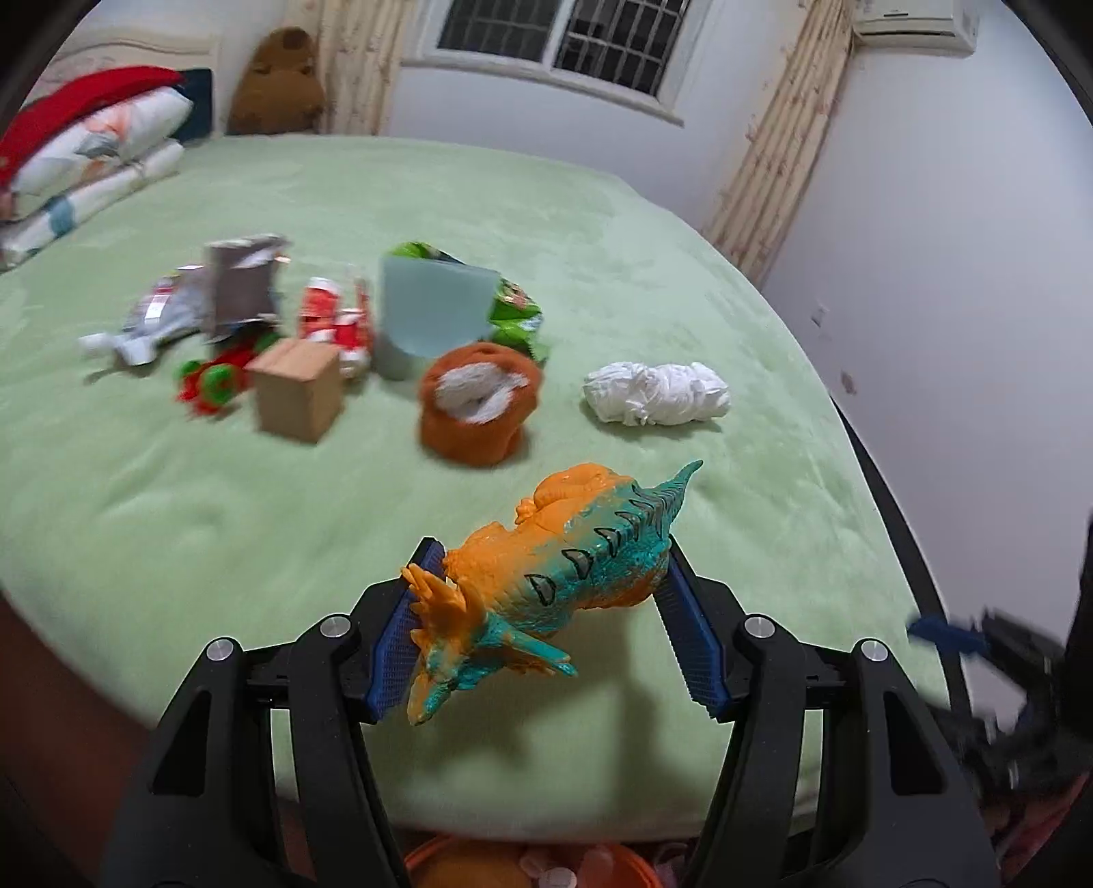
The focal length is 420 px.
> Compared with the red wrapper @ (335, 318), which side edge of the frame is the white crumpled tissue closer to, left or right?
Right.
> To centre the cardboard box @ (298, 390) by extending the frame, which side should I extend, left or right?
Left.
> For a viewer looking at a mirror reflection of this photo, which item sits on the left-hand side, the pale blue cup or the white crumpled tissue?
The white crumpled tissue.
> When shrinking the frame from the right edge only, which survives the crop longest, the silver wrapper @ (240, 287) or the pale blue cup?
The silver wrapper.
